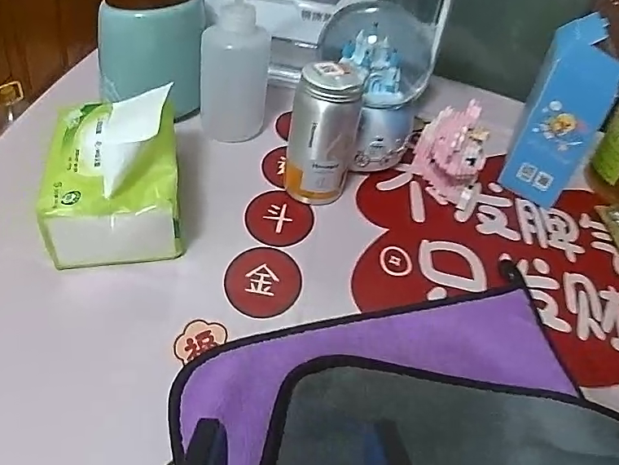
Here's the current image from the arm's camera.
Grasp planning: width of the silver can? Roughly is fine. ~5 centimeters
Estimate the true distance between the green tissue pack at (111,184) and the silver can at (325,133). Roughly is fine. ~16 centimeters
